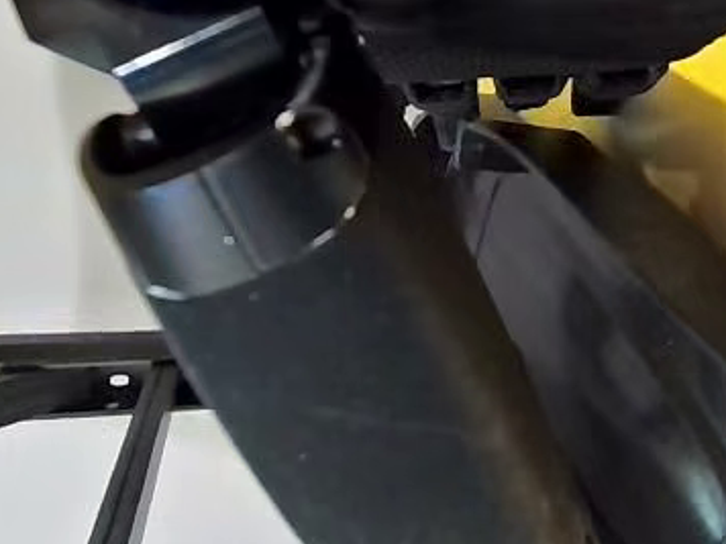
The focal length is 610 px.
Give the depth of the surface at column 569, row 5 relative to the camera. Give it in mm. about 57 mm
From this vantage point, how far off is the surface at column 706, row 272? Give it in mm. about 102 mm
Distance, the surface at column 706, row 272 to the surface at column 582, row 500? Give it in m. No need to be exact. about 0.05 m
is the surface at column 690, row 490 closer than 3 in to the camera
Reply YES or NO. NO
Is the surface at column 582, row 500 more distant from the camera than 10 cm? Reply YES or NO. NO
